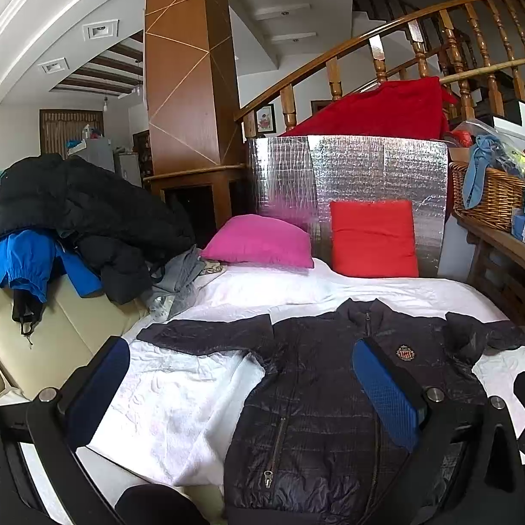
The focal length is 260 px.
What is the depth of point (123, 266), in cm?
68.9
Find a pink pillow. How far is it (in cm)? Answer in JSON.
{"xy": [251, 237], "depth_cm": 90.2}
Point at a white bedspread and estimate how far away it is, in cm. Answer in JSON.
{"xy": [168, 425], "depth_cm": 41.9}
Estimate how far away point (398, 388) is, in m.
0.069
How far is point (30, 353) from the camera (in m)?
0.465
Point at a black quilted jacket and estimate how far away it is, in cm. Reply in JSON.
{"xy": [310, 454], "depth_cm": 31.8}
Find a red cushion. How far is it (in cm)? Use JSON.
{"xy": [372, 234], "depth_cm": 102.2}
